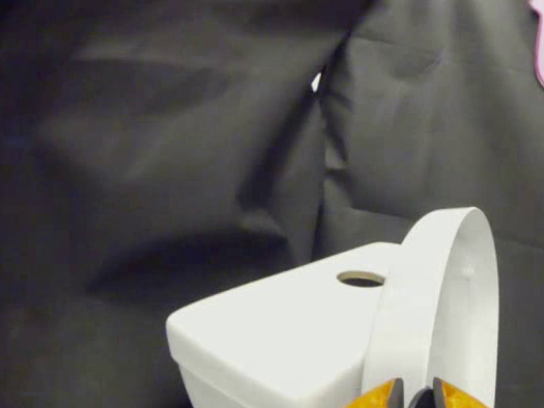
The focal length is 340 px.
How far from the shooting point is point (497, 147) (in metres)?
0.504

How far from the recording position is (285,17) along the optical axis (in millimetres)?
401

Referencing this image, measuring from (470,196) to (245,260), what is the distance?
16.35 inches

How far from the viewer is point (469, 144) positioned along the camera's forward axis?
52.9 cm

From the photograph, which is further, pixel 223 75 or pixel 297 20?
pixel 297 20

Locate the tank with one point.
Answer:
(273, 353)

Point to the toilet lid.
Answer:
(438, 301)

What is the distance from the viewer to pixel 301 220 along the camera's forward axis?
50.9cm

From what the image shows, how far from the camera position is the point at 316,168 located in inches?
22.09

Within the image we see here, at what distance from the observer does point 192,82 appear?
0.327m

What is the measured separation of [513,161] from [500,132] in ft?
0.221

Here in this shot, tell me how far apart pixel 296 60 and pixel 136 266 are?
13.98 inches

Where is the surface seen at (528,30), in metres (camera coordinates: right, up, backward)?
(0.432, 0.432, -0.452)

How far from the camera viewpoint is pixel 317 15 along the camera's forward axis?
44.7 cm

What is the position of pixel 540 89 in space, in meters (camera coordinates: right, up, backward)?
(0.453, 0.275, -0.454)

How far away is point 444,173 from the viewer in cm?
55.2

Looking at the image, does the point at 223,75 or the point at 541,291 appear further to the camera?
the point at 541,291

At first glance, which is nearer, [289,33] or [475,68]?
[289,33]

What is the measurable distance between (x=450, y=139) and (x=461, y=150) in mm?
32
